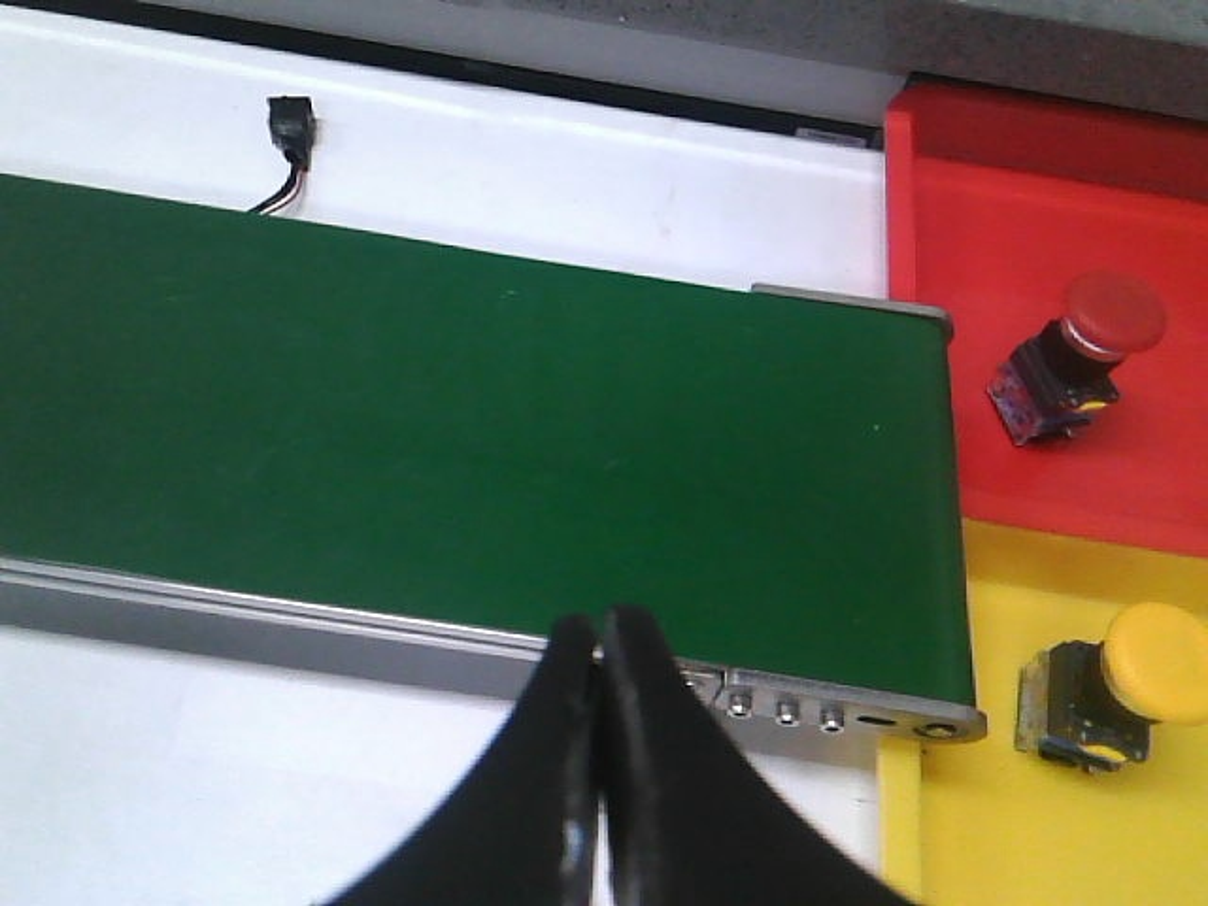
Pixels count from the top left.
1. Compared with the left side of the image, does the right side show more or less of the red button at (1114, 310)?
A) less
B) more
B
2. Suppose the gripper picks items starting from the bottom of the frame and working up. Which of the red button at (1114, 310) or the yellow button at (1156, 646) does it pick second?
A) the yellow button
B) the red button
B
